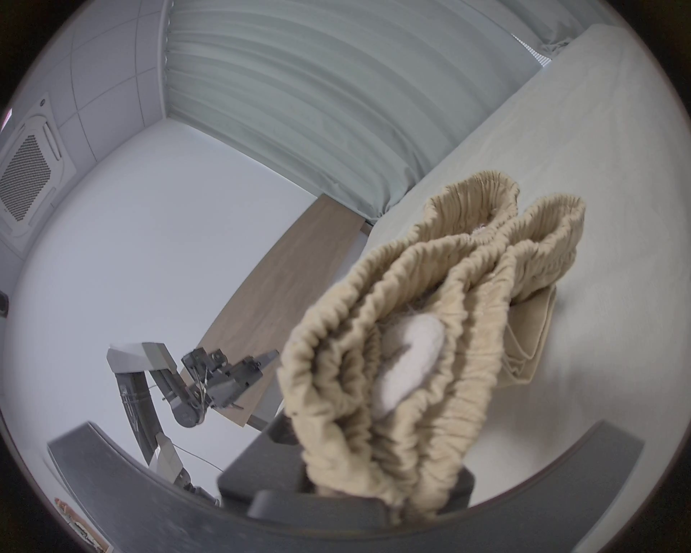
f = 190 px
The picture puts the spot at pixel (239,254) at a depth of 1026 mm.
Depth-wise, of the spot at pixel (174,319) and the spot at pixel (401,176), the nearer is the spot at pixel (174,319).
The spot at pixel (338,140) appears at a camera distance of 1004 mm.
The camera is separated from the spot at pixel (211,151) by 1184 mm.
Taking depth into account, the spot at pixel (239,254) and the spot at pixel (401,176) are 1085 mm apart.
From the lens, the spot at pixel (218,284) is about 919 mm away.
The z-distance from the camera to the spot at pixel (240,203) is 1146 mm.
